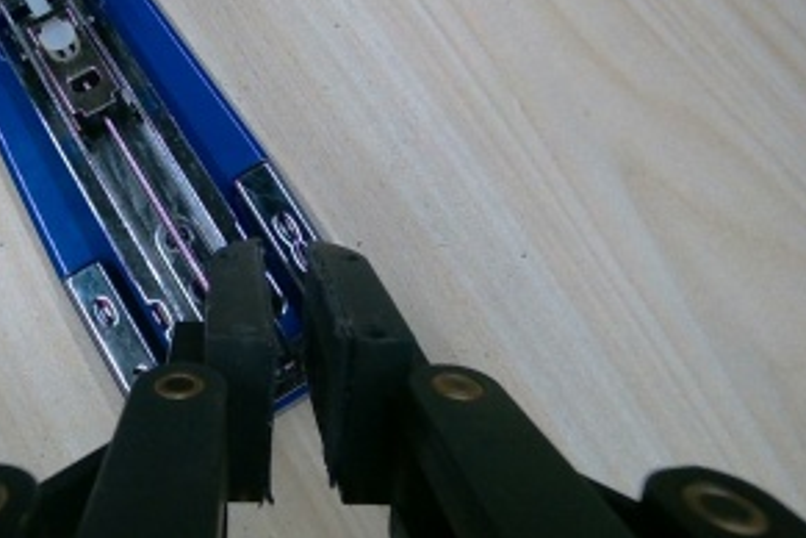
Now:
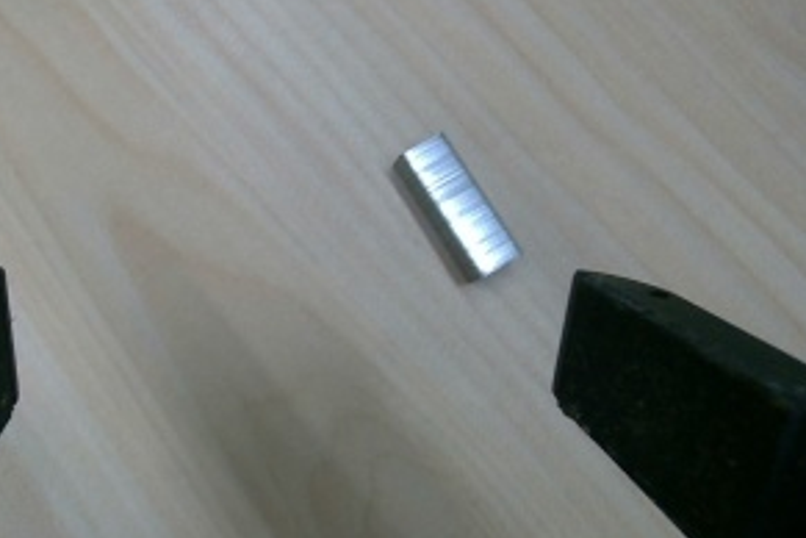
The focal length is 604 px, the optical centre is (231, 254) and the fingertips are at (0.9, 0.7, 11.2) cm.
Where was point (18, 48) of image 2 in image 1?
out of view
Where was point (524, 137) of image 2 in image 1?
out of view
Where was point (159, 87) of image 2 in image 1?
[669, 37]
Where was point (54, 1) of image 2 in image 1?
out of view
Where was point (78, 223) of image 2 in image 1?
[589, 165]
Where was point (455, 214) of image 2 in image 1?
out of view
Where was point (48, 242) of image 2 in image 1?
[558, 181]
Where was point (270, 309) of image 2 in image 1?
[796, 275]
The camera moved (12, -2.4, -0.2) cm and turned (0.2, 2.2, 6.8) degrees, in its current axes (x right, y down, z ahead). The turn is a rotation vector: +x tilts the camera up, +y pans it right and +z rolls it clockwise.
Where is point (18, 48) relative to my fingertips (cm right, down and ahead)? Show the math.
In image 1: out of view, so can't triangulate
Estimated depth ≈ 16.5 cm
Right of the camera = (x - centre x) * depth / focal length = (18 - 231) * 16.5 / 604 = -5.8 cm
Down from the camera = (y - centre y) * depth / focal length = (48 - 254) * 16.5 / 604 = -5.6 cm
From the fingertips = (right, down, depth) - fingertips = (-5.8, -5.6, 16.5) - (0.9, 0.7, 11.2) = (-6.7, -6.3, 5.3) cm
Between the fingers? no
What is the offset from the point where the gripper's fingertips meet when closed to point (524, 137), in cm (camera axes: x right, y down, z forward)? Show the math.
In image 1: out of view, so can't triangulate
Estimated depth ≈ 15.8 cm
Right of the camera = (x - centre x) * depth / focal length = (524 - 231) * 15.8 / 604 = 7.7 cm
Down from the camera = (y - centre y) * depth / focal length = (137 - 254) * 15.8 / 604 = -3.1 cm
From the fingertips = (right, down, depth) - fingertips = (7.7, -3.1, 15.8) - (0.9, 0.7, 11.2) = (6.8, -3.8, 4.6) cm
Between the fingers? no
